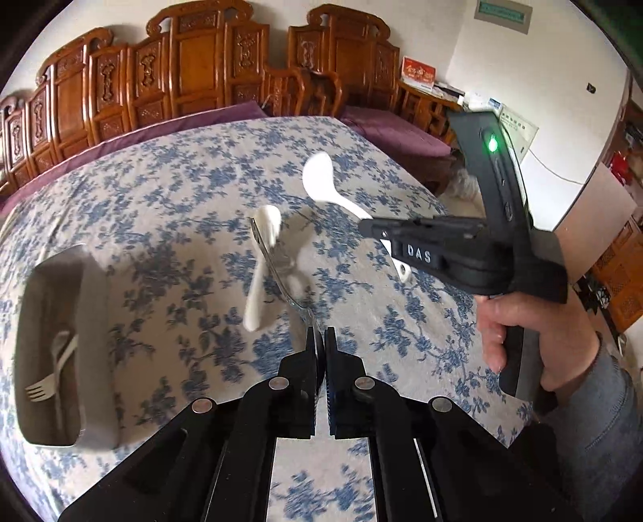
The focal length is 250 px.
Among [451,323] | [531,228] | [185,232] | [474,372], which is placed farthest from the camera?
[185,232]

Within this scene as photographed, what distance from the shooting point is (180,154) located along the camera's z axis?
398 millimetres

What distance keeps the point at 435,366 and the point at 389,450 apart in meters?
0.197

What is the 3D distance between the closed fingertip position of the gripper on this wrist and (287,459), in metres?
0.115

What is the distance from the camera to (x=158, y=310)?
208 mm

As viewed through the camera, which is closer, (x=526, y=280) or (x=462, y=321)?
(x=526, y=280)

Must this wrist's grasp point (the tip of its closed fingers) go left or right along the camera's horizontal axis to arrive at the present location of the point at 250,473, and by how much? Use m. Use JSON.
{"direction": "left", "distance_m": 0.017}

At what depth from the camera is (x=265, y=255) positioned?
26.6cm

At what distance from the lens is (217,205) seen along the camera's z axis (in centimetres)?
31.3

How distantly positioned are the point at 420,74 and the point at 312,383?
1.842 meters

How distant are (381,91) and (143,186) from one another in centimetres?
143.8

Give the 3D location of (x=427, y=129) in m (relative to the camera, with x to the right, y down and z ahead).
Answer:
(0.582, -0.787, 1.099)

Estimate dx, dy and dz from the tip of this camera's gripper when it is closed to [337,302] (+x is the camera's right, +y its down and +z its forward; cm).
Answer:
(1.7, -0.6, 11.8)

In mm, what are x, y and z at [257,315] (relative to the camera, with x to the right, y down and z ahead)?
(-59, 40, 224)

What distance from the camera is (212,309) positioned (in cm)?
22.1

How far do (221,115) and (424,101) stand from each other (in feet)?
3.433

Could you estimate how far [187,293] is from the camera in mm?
226

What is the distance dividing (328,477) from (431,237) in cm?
19.3

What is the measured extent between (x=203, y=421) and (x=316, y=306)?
0.185m

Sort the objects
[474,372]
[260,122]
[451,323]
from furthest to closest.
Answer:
[260,122] > [451,323] > [474,372]

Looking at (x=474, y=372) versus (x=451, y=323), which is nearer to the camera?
(x=474, y=372)

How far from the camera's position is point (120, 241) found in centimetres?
25.0

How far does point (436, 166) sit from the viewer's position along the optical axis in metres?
1.001

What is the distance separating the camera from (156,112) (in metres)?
0.790

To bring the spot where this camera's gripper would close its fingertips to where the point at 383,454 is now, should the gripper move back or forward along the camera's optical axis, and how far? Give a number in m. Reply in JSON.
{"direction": "back", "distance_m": 0.080}

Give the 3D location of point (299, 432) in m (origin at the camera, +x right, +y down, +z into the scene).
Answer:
(-0.007, 0.051, 0.067)

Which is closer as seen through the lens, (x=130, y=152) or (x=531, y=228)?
(x=531, y=228)
